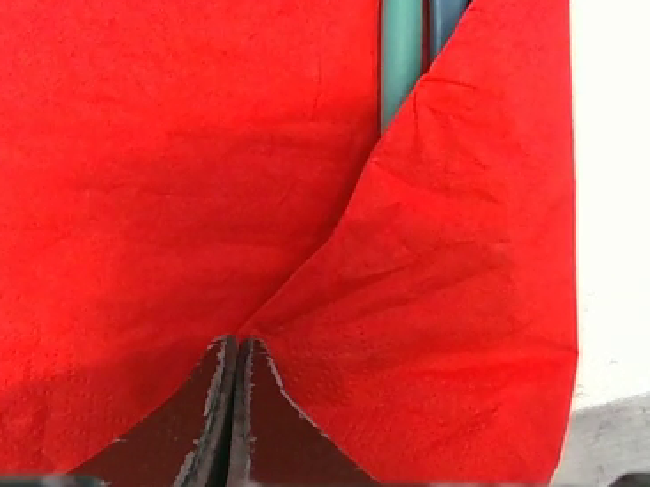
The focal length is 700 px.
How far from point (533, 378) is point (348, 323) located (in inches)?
1.83

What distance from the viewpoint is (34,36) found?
0.134m

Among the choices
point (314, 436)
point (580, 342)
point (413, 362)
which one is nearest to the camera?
point (314, 436)

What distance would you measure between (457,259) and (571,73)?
4.7cm

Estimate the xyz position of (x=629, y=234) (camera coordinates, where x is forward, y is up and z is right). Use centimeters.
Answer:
(18.3, 0.2, 7.7)

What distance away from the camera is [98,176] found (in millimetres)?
141

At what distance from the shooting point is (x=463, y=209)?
15.3 centimetres

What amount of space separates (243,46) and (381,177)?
0.040 m

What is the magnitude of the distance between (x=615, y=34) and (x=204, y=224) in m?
0.109

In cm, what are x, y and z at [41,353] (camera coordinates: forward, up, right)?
(14.1, -2.3, -6.0)

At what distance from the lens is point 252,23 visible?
0.147m

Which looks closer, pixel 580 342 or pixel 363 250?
pixel 363 250

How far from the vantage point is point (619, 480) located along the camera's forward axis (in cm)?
14.4

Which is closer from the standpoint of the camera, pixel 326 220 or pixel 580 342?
pixel 326 220

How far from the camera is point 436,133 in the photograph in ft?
0.489

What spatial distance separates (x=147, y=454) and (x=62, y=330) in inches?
2.73

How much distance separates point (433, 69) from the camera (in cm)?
14.5

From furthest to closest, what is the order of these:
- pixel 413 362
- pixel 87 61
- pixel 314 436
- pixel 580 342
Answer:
pixel 580 342
pixel 413 362
pixel 87 61
pixel 314 436

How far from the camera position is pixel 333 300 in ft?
0.502

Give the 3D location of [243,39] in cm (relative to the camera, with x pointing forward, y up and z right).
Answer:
(14.7, 4.3, -1.7)

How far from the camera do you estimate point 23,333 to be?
140 mm

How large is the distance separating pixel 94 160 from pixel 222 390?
6.0 centimetres
